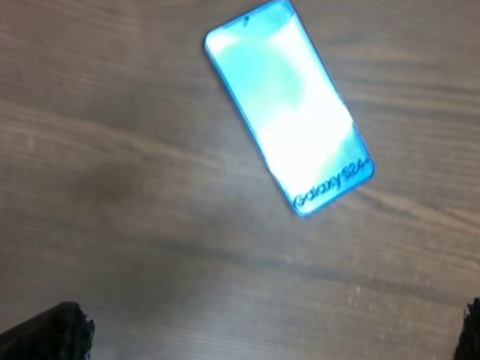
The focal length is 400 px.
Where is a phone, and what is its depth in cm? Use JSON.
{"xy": [259, 48], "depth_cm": 29.7}
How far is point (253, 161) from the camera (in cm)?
30.8
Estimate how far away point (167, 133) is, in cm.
29.5
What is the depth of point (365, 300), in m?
0.332
